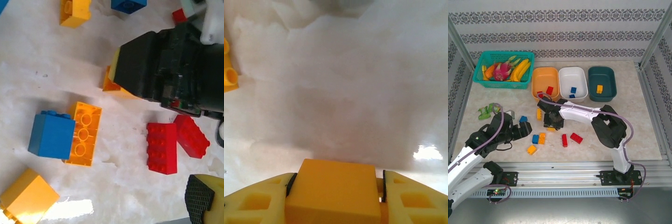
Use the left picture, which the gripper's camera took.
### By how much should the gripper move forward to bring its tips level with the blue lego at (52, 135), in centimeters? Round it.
12 cm

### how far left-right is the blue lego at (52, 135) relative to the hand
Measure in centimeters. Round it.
left 3 cm

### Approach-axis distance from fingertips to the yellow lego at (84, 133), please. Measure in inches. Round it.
6 in

